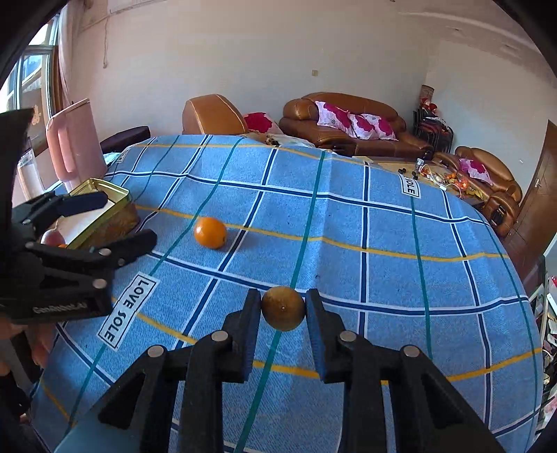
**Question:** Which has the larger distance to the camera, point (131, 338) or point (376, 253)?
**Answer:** point (376, 253)

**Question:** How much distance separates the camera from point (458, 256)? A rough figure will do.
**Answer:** about 217 millimetres

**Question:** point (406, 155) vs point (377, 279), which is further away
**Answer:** point (406, 155)

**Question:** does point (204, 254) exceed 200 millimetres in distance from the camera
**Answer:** yes

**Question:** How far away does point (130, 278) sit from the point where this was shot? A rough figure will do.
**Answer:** about 201 millimetres

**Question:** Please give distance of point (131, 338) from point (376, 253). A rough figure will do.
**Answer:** about 287 millimetres

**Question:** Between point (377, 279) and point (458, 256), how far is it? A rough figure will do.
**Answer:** about 136 millimetres

